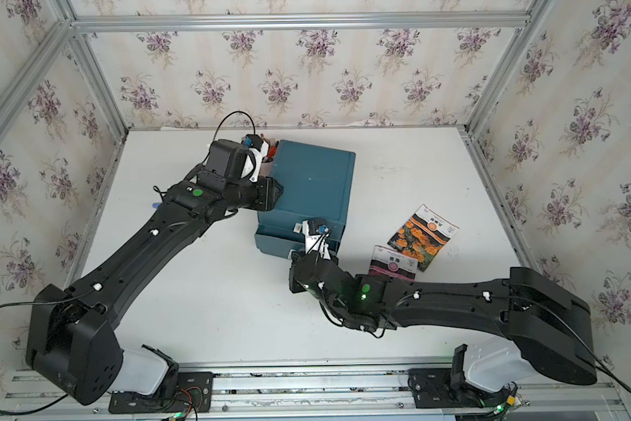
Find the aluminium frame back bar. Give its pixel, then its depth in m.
(227, 19), 0.969 m
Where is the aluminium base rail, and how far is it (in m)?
(290, 388), 0.764 m
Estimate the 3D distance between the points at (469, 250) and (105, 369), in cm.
86.5
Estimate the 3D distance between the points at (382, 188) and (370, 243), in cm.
19.7
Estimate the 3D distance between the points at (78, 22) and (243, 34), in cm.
42.0
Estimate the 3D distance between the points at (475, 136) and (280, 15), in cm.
79.1
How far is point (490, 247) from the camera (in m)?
0.965
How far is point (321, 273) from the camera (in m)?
0.594
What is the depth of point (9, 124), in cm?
71.4
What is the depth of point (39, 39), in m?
0.857
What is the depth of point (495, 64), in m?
1.083
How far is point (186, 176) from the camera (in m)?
0.620
